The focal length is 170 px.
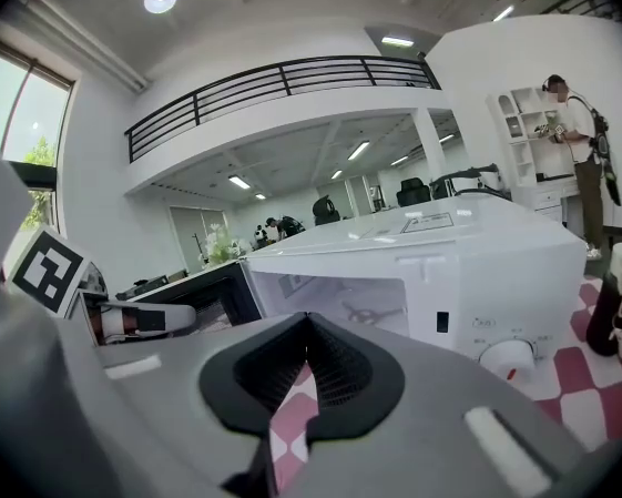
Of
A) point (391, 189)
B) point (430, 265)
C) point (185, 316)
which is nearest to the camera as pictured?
point (430, 265)

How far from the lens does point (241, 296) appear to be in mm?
331

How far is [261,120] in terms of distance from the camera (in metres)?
2.089

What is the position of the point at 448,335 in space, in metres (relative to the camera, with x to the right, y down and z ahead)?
(0.114, 0.074, 0.108)

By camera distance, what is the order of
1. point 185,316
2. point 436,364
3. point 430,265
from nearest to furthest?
point 436,364
point 430,265
point 185,316

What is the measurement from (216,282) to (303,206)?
15.097 ft

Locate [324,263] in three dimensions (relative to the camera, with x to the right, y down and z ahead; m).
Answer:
(0.015, 0.016, 0.189)

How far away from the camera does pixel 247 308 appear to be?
34.0 cm

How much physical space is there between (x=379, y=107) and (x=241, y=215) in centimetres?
439.0

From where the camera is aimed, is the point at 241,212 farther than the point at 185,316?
Yes

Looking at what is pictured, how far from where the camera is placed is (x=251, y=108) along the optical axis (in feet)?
6.529

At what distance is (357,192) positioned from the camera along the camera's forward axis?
178.66 inches

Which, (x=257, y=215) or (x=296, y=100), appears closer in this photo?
(x=296, y=100)

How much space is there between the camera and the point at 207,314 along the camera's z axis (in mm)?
295

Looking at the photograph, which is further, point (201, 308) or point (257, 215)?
point (257, 215)

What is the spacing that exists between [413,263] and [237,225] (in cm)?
518.0

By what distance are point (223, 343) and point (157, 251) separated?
4232mm

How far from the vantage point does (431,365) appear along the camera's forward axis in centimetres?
5.2

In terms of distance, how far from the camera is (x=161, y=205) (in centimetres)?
304.7

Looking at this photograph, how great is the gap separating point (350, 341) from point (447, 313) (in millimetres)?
98

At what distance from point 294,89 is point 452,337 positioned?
319.8 cm

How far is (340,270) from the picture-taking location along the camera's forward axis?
176 millimetres

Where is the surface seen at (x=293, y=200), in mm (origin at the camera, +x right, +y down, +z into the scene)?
(-522, -1427, 4732)
